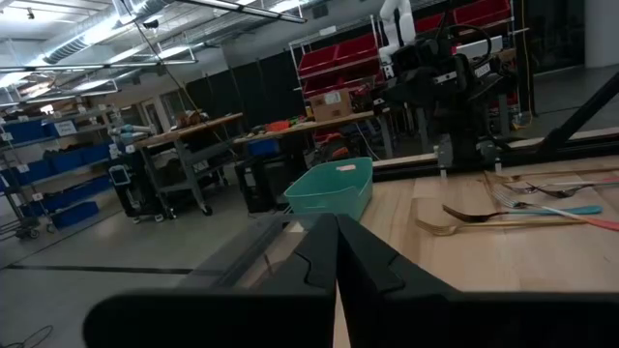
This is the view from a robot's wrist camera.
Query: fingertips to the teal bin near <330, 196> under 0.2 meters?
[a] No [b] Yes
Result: [a]
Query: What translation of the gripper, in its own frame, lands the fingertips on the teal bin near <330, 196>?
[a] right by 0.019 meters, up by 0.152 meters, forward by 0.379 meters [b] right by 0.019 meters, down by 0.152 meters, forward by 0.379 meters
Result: [b]
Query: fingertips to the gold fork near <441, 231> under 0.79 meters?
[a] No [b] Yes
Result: [b]
